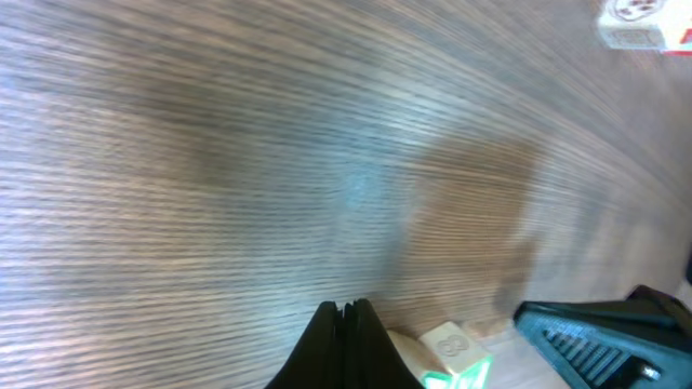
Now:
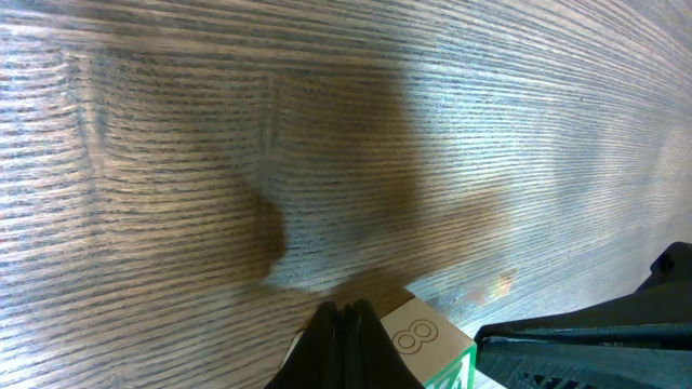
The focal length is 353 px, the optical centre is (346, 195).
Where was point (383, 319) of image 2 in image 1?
[428, 332]
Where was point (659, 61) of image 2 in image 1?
[627, 177]
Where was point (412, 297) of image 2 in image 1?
[447, 321]
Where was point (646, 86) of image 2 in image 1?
[616, 194]
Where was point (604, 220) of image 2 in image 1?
[577, 289]
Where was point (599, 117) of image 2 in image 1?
[583, 212]
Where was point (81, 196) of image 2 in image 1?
[326, 230]
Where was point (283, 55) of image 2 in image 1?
[426, 167]
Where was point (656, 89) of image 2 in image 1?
[624, 196]
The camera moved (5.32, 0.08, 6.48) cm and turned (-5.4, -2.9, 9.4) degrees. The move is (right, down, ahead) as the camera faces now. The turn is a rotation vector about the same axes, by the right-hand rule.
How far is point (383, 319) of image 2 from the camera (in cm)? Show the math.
In image 1: (428, 332)
Lens distortion: small
With the camera's turn undone = (428, 332) rotated by (5.4, 2.9, -9.4) degrees = (463, 281)
Parallax in x = 463 - 383 = 80 px
Pixels from centre = 463 - 346 = 117 px
Depth = (focal length * move right - pixels from centre * move ahead) / parallax = (353 * 5.32 - 117 * 6.48) / 80 = (1877.96 - 758.16) / 80 = 1119.8 / 80 = 14.0 cm
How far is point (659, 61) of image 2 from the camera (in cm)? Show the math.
In image 1: (627, 177)
Lens distortion: small
With the camera's turn undone = (627, 177) rotated by (5.4, 2.9, -9.4) degrees = (652, 92)
Parallax in y = 92 - 61 = 31 px
Pixels from centre = 92 - 195 = -103 px
Depth = (focal length * move down - pixels from centre * move ahead) / parallax = (353 * 0.08 - (-103) * 6.48) / 31 = (28.24 - (-667.44)) / 31 = 695.68 / 31 = 22.4 cm
